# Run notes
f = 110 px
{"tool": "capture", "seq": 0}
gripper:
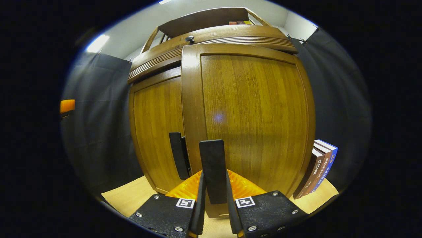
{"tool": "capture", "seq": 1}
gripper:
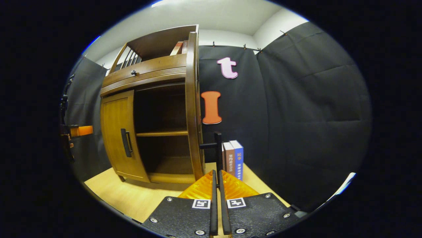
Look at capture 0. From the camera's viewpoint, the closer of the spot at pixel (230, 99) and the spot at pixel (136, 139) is the spot at pixel (230, 99).
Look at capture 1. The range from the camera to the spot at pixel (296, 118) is 66.7 centimeters.
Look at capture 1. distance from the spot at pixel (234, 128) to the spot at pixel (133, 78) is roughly 86.6 centimeters
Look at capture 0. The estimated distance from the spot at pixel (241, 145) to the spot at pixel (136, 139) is 26.5 centimeters.
